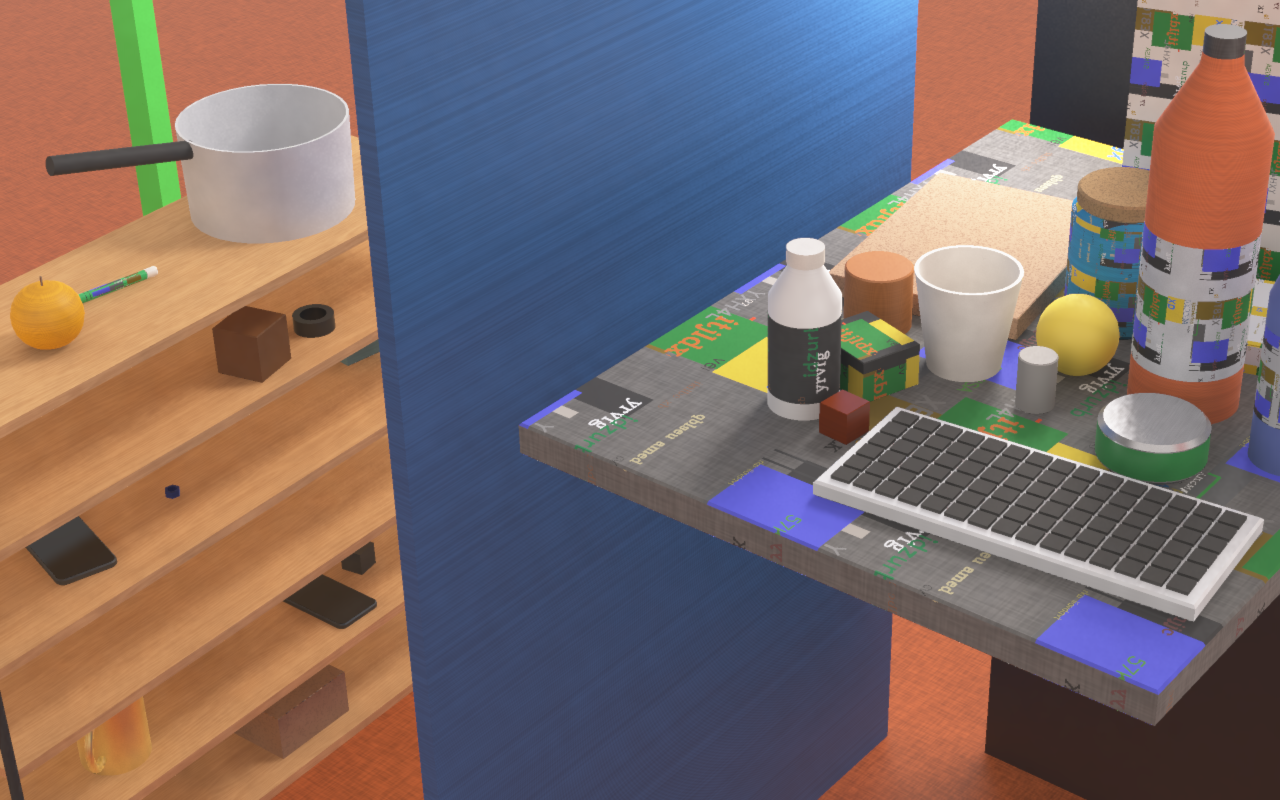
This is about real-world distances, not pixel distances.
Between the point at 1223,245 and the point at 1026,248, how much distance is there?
0.321 meters

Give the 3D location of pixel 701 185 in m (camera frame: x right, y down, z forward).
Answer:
(0.058, -0.203, 2.061)

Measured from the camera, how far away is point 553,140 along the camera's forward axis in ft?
6.123

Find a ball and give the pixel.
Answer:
(1079, 333)

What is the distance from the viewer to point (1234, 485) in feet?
5.376

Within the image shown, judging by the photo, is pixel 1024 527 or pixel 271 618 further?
pixel 271 618

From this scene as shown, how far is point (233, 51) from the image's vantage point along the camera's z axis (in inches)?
191.18

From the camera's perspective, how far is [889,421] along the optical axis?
5.571 feet

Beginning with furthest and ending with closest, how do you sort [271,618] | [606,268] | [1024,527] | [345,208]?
1. [271,618]
2. [345,208]
3. [606,268]
4. [1024,527]

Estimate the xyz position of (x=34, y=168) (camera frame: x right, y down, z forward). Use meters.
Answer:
(-1.206, -0.461, 4.337)

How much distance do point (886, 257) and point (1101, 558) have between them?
0.412 meters

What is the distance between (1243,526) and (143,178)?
2.142m

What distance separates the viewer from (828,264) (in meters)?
1.967

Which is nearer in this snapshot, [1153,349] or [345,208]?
[1153,349]

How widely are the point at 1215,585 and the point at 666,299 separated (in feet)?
2.333

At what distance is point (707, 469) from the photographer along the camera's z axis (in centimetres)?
167.6

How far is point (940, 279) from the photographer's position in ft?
5.915

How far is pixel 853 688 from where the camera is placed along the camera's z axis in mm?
2646

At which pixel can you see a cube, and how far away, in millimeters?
[844,417], 1690 millimeters
